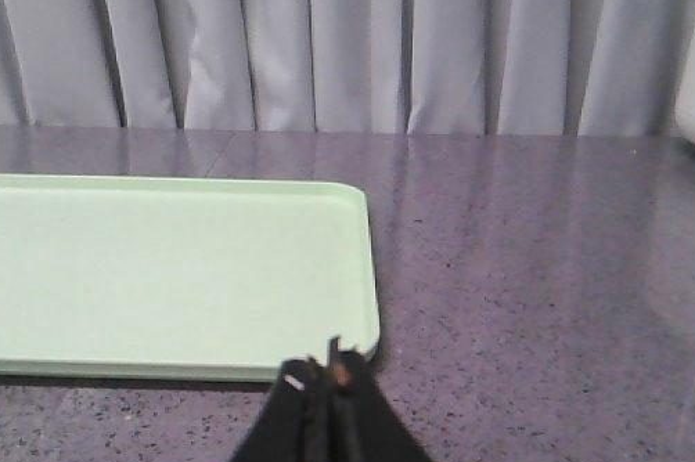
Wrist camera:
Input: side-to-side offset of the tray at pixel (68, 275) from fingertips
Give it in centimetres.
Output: left: 14.6 cm
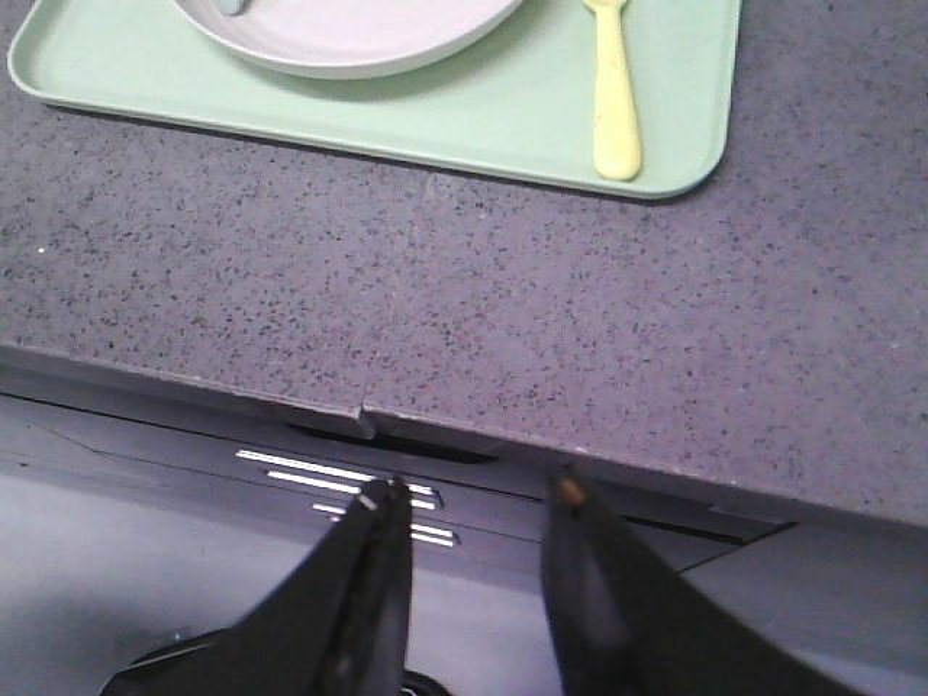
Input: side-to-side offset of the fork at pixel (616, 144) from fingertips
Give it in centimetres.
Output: right: 7.1 cm
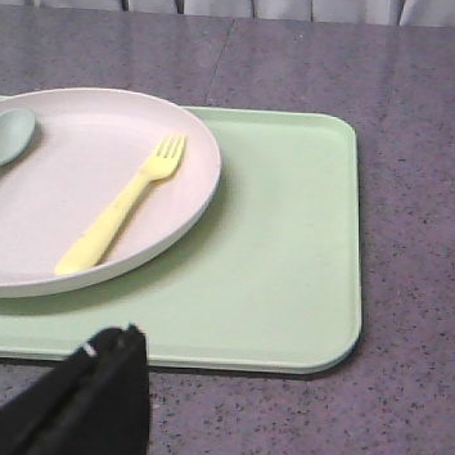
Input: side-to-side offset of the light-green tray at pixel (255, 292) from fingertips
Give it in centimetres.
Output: left: 3.8 cm
